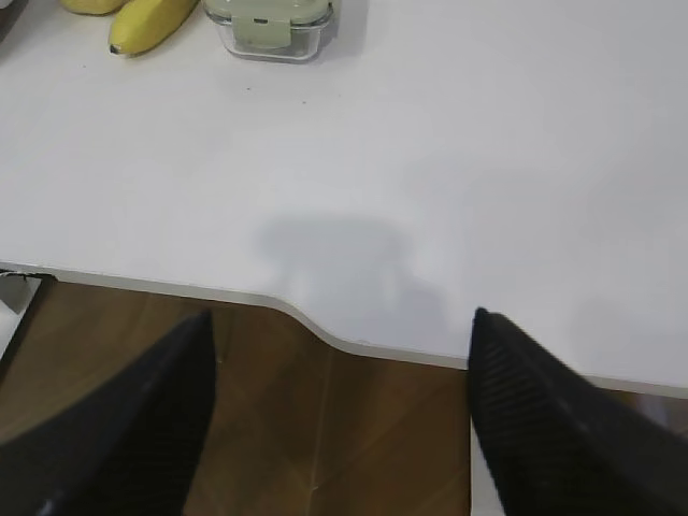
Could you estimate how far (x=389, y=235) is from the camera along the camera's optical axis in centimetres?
37.3

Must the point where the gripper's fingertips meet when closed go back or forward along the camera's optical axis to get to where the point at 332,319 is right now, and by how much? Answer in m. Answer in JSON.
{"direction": "forward", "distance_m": 0.219}

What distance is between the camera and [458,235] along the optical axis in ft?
1.229

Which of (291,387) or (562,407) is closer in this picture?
(562,407)

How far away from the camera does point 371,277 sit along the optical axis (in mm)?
356

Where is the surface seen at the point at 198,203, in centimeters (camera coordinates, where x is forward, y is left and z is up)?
(38.2, 10.7, 2.5)

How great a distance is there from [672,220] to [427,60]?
237mm

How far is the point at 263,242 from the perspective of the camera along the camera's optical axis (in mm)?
367

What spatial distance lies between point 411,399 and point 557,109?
77.4cm

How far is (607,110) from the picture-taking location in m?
0.446

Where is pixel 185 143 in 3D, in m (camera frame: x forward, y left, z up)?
(0.412, 0.125, 0.074)

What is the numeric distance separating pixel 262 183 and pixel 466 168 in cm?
15.6

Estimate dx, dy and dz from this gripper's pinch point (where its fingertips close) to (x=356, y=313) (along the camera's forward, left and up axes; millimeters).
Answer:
(221, -7, -23)

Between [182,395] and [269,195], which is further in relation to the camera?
[269,195]

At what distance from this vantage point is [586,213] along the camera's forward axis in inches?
15.27

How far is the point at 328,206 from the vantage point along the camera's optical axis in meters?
0.385

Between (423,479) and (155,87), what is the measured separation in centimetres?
85.8

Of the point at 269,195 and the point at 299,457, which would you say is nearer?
the point at 269,195

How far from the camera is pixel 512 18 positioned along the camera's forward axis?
0.511m

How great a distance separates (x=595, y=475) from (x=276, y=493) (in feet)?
3.338

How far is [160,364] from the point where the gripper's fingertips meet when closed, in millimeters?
42

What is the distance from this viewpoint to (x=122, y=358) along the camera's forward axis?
109.3 cm

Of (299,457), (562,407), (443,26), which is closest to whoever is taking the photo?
(562,407)

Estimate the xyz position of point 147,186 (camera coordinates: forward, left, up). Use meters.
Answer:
(0.388, 0.146, 0.038)

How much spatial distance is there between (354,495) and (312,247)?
2.524 ft

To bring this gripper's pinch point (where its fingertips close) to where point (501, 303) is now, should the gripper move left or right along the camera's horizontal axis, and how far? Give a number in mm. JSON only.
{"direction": "right", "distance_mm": 103}

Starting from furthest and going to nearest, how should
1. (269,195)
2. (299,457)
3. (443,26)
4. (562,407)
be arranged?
(299,457), (443,26), (269,195), (562,407)
